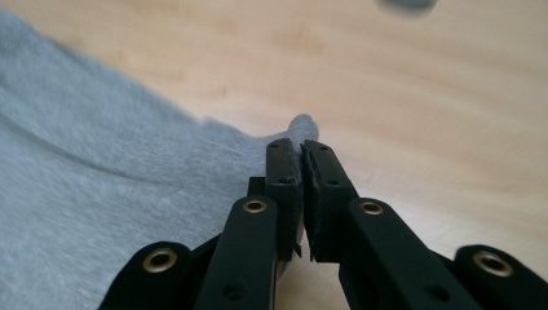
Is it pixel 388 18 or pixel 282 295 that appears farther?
pixel 388 18

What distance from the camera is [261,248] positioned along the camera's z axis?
0.058 metres

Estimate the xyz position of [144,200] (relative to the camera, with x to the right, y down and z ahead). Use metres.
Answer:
(-0.062, 0.022, 0.134)

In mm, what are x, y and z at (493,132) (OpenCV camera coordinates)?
(132, -14, 168)

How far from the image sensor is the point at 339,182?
79mm

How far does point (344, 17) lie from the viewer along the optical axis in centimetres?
21.8

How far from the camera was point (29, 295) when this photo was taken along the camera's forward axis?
123mm

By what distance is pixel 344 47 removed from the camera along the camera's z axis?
20.2 cm

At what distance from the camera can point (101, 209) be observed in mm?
132

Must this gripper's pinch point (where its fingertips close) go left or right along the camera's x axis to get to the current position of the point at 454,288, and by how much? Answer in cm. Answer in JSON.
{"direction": "right", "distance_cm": 2.2}

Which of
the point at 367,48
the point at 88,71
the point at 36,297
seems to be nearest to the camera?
the point at 36,297

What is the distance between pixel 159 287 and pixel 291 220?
0.040 meters

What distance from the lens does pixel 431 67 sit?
0.633 ft

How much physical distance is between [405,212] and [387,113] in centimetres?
6.3

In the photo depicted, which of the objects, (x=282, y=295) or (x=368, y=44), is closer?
(x=282, y=295)

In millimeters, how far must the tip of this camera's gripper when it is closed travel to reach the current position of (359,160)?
61

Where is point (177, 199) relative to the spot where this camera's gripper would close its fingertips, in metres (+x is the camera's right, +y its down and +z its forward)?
(-0.055, 0.015, 0.024)

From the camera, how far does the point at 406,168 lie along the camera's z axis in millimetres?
156

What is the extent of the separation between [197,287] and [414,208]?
124 mm

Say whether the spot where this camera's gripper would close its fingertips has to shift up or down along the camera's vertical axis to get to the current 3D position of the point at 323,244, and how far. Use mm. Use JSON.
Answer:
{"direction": "down", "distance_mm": 19}

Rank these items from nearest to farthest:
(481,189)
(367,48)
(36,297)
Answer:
(36,297) → (481,189) → (367,48)

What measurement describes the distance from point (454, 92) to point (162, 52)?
201mm

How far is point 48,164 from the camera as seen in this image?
0.150m

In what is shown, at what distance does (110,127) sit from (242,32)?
0.114 metres

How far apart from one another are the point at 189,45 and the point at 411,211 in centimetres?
18.1

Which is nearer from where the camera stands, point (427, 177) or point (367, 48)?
point (427, 177)

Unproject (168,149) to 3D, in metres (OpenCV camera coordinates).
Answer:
(-0.059, -0.003, 0.159)
